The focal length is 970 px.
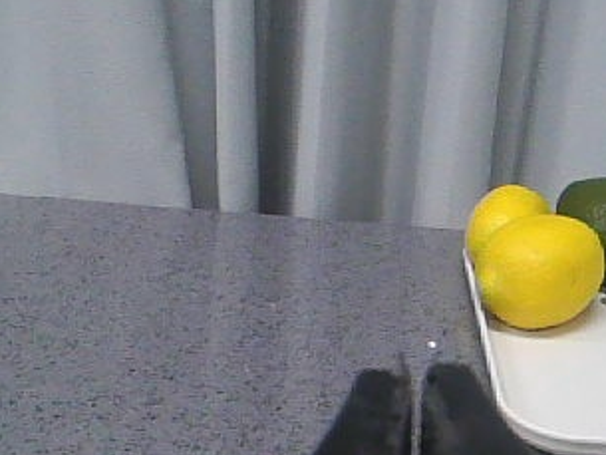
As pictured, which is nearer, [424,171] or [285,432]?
[285,432]

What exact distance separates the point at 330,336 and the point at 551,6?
321 millimetres

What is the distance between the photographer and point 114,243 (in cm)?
66.2

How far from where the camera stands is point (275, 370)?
0.503 meters

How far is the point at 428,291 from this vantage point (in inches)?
23.92

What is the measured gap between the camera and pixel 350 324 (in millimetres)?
557

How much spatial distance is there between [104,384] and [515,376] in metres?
0.204

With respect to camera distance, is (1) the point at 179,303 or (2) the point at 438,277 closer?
(1) the point at 179,303

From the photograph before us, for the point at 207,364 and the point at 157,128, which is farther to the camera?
the point at 157,128

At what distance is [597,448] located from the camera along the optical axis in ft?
1.379

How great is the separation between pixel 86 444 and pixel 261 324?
0.143 metres

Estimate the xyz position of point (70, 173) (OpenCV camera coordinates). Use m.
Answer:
(-0.170, -0.040, 0.745)

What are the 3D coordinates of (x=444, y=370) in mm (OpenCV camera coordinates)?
(17, 17, 116)

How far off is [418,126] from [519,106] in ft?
0.259

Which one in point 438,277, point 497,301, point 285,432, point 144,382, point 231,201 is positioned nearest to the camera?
point 285,432

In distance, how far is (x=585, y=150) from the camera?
0.709 metres

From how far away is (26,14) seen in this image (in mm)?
709

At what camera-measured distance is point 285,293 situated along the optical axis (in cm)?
59.8

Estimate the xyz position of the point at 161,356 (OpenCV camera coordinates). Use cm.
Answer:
(-7.2, 6.6, 51.4)

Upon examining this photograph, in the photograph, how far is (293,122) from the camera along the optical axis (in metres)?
0.748

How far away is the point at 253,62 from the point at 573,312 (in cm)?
31.2

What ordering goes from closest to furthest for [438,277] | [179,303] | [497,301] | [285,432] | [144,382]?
[285,432] < [144,382] < [497,301] < [179,303] < [438,277]

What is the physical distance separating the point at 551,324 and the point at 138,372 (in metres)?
0.225
